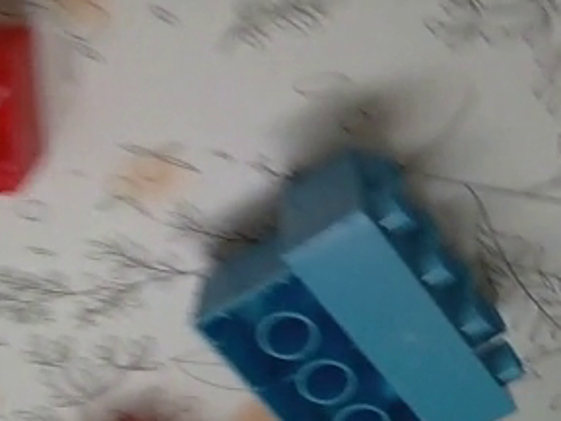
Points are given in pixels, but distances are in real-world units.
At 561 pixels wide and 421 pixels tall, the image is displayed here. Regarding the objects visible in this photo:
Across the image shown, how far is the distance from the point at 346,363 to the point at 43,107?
0.295 ft

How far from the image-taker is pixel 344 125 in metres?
0.170

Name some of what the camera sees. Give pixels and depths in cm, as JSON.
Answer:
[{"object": "blue brick", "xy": [363, 336], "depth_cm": 15.8}]

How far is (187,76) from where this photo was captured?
16.6 centimetres

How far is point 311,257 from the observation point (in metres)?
0.149

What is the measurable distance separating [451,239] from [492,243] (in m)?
0.010

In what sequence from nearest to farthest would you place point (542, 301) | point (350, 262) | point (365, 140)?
point (350, 262) < point (365, 140) < point (542, 301)

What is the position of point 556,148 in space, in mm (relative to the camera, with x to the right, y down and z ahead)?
(63, -14, 172)

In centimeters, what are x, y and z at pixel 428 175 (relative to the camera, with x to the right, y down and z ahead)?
(3.4, -0.8, 17.6)

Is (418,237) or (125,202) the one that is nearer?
(418,237)

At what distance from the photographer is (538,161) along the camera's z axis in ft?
0.570

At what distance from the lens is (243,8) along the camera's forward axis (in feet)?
0.520

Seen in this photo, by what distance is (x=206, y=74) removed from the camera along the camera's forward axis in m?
0.165

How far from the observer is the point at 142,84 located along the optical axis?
16.7 cm

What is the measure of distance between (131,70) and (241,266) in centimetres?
5.1

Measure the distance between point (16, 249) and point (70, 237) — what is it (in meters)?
0.015

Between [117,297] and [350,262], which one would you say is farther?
[117,297]

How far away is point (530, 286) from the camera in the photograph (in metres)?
0.190
